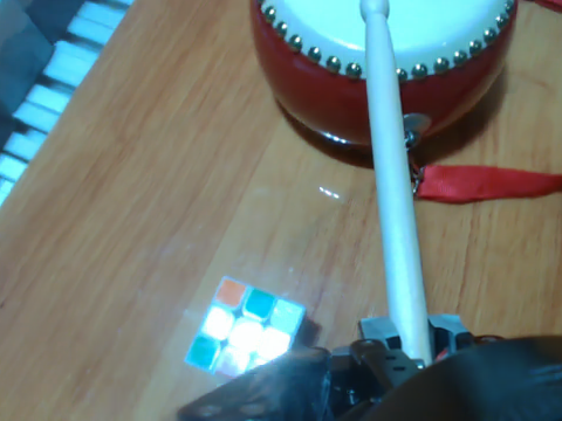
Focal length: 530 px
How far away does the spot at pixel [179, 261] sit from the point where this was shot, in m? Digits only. 0.387
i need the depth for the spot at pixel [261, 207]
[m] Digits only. 0.393
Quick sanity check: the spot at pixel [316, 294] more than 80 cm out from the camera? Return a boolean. false
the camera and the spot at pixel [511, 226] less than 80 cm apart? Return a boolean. true
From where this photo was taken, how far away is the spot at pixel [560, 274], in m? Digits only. 0.357
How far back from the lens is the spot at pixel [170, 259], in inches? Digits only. 15.3
